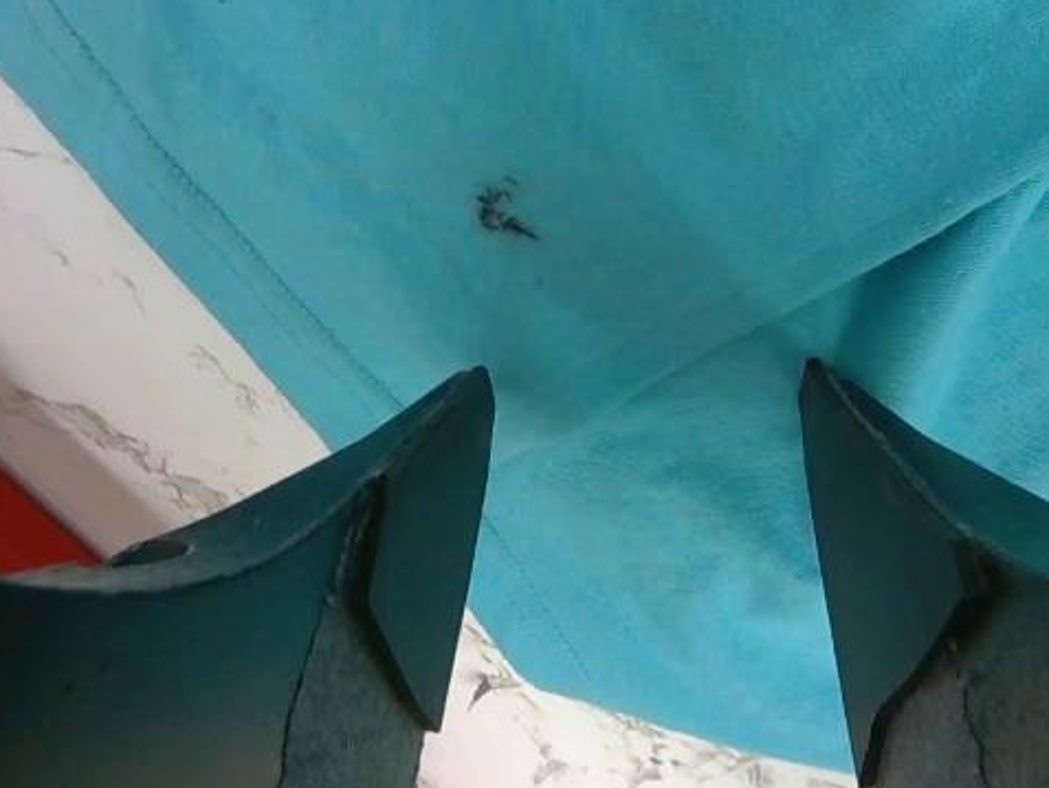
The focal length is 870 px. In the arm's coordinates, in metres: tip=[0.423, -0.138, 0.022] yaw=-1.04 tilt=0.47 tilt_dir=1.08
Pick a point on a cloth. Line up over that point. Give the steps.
Cloth: at (632, 80)
Where the gripper would land: (653, 362)
Error right in the image ≈ -0.003 m
Error up in the image ≈ 0.052 m
Image right, in the arm's axes = (cos(yaw), sin(yaw)) = (cos(-1.04), sin(-1.04)) = (0.506, -0.862)
Image up, in the arm's axes = (-sin(yaw), cos(yaw)) = (0.862, 0.506)
Move = error right × image right + error up × image up = -0.003 × (0.506, -0.862) + 0.052 × (0.862, 0.506) = (0.043, 0.029) m
Target = tip + move = (0.423, -0.138) + (0.043, 0.029) = (0.466, -0.109) m
Distance to move = √(0.043² + 0.029²) = 0.052 m
Already lined up (within 0.02 m)? 0.052 ≥ 0.02, so no
